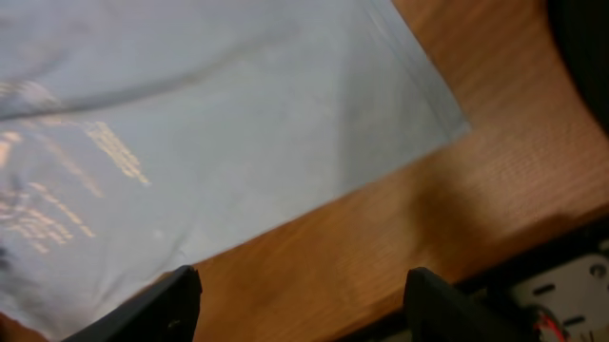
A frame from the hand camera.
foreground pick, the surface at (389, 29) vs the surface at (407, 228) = surface at (389, 29)
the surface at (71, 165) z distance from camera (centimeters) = 31.5
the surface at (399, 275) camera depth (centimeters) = 29.1
